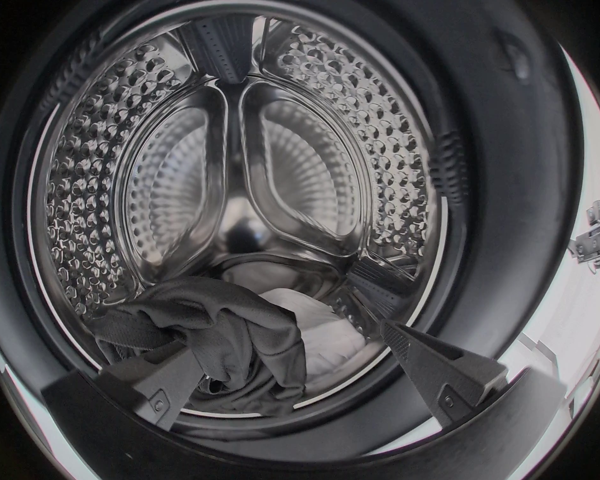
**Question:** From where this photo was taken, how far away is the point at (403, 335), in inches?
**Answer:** The point at (403, 335) sits about 2.8in away.

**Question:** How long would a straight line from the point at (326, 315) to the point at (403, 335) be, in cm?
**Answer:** approx 21.1cm

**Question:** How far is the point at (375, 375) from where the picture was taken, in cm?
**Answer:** Maybe 12.8cm.

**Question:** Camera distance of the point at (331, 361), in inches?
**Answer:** 7.1in from the camera.

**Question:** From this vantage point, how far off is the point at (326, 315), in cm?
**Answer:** The camera is 26.6cm from the point at (326, 315).

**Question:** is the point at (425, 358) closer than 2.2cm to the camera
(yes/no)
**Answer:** No

